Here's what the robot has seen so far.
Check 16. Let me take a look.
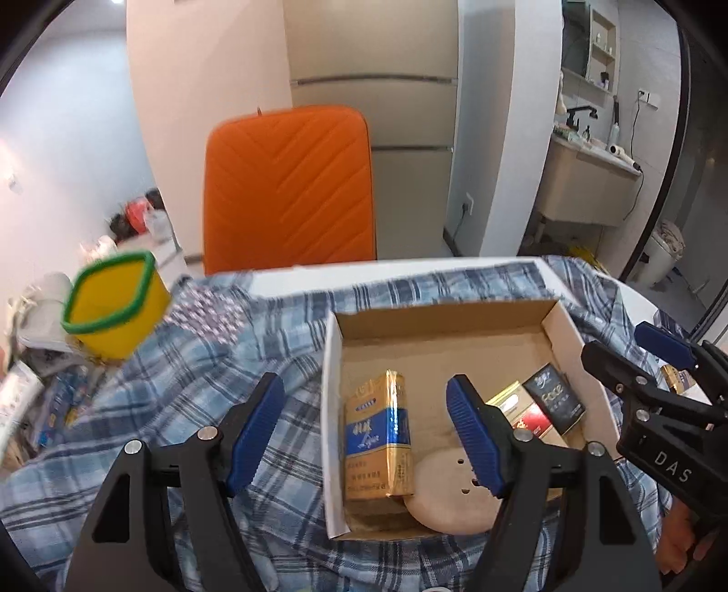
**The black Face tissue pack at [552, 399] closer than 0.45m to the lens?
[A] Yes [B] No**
A

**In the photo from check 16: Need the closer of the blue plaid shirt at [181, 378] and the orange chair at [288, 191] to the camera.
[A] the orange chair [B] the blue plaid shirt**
B

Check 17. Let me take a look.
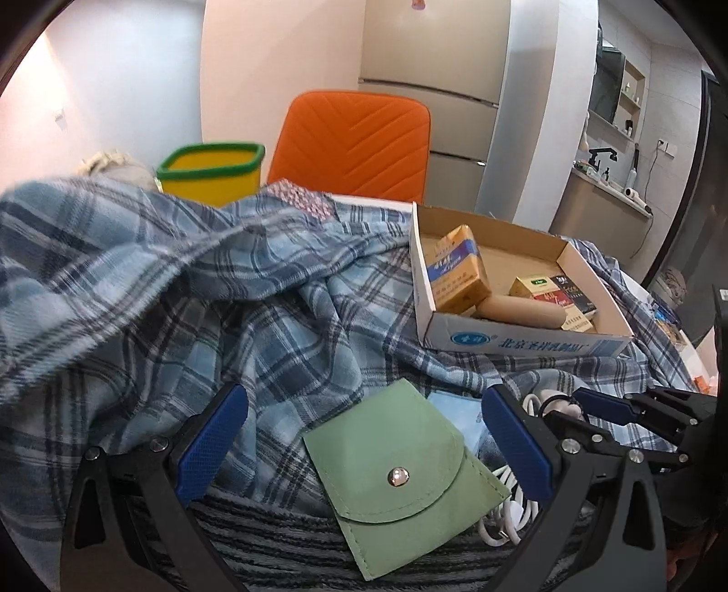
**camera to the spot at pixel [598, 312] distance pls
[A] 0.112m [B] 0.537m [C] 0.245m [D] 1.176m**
C

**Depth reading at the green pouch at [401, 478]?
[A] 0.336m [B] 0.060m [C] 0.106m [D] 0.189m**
C

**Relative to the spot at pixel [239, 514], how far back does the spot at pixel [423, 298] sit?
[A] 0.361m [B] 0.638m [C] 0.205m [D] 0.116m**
D

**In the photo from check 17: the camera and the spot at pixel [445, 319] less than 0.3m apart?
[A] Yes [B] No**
A

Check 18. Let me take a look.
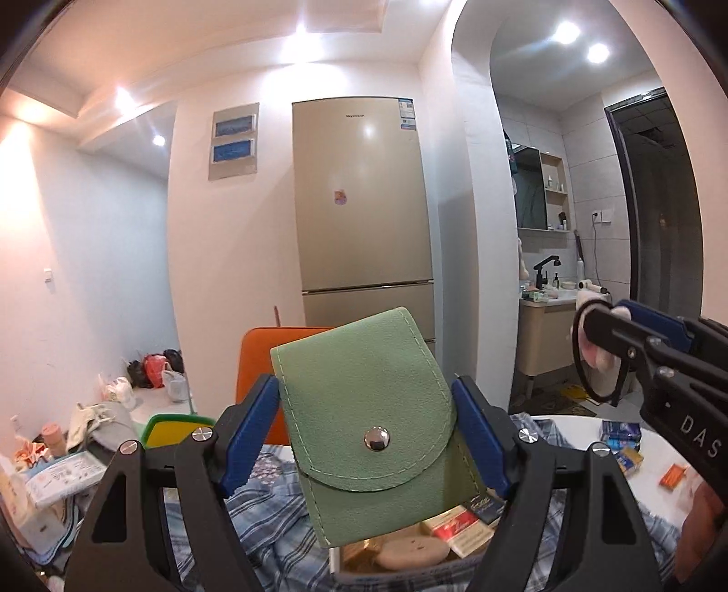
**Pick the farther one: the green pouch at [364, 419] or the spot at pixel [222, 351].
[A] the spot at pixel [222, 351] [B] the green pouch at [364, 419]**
A

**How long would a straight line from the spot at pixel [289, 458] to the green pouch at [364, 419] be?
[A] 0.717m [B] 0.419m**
B

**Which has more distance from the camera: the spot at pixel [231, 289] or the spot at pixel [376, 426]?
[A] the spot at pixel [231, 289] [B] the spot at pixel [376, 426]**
A

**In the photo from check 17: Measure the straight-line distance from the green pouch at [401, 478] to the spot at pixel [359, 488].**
0.020m

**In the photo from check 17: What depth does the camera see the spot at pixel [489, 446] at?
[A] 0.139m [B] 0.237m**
A

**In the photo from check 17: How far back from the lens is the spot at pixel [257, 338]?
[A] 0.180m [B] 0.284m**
A

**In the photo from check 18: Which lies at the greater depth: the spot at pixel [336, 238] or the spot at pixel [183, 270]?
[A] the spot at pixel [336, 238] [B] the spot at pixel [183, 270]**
B

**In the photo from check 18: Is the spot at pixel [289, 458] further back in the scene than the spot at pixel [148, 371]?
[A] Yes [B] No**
B

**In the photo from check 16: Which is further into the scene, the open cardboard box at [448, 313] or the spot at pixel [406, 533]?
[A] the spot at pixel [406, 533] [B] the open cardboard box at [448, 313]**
B

